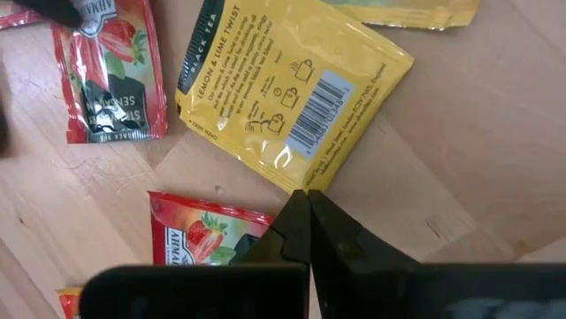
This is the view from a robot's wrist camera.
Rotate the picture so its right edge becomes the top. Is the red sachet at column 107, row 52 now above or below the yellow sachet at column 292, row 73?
below
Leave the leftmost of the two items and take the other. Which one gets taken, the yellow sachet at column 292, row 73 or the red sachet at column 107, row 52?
the yellow sachet
